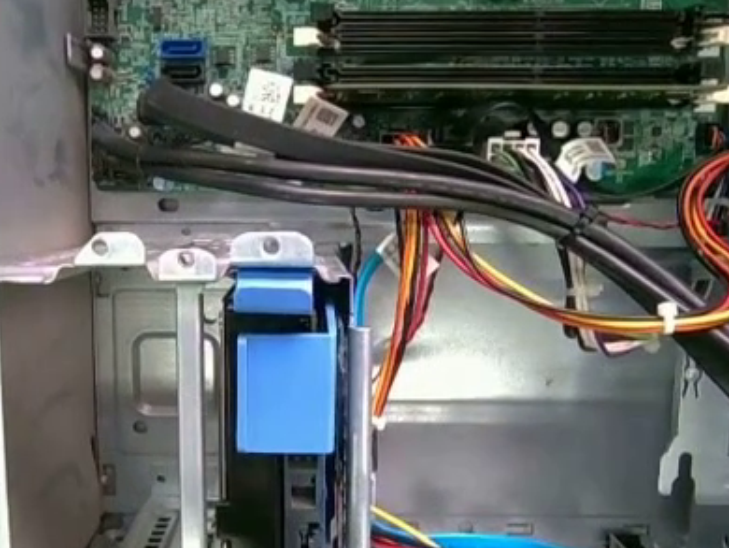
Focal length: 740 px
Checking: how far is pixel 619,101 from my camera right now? Around 0.287 metres.
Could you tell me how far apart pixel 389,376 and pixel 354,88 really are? Around 0.100 metres.
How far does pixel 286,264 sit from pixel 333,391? Around 0.029 metres.
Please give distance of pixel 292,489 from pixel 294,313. Around 0.042 metres.
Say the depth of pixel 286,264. Around 0.154 metres.
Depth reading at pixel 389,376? Around 0.251 metres.
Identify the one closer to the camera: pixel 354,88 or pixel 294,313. Pixel 294,313.
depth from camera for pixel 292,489 Around 0.164 metres.
